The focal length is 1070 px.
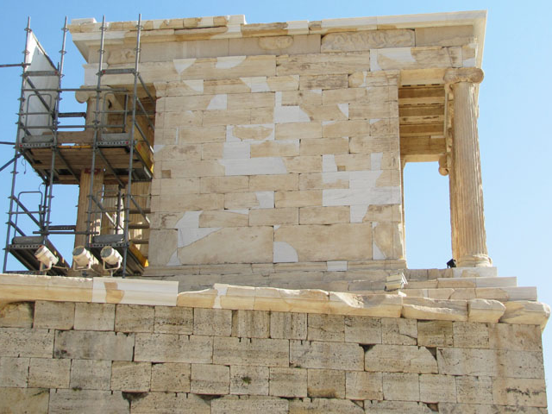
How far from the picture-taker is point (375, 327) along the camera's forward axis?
52.7 feet

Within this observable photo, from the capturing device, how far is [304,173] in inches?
778

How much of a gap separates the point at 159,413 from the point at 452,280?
542 centimetres

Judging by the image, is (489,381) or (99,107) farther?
(99,107)

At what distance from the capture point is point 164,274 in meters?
19.4

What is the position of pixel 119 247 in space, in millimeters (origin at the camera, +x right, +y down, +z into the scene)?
(-2878, 753, 19696)

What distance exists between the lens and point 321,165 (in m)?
19.8

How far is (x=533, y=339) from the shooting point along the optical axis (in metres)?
16.0

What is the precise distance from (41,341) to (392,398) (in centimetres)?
517

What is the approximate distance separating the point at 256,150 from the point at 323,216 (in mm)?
1877

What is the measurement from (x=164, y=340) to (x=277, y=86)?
6.73 m

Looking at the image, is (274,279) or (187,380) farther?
(274,279)

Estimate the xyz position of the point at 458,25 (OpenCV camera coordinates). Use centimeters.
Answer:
(352, -350, 2070)

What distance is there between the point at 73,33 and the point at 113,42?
2.78 feet

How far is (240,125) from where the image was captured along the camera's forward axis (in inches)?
803

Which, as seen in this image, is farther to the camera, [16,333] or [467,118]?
[467,118]

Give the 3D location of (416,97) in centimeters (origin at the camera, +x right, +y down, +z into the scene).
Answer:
(290, -227, 2216)

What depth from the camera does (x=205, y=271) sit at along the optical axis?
19263mm

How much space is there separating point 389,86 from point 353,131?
3.94ft

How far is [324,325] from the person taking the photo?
16002 mm

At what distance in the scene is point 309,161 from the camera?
19845 mm
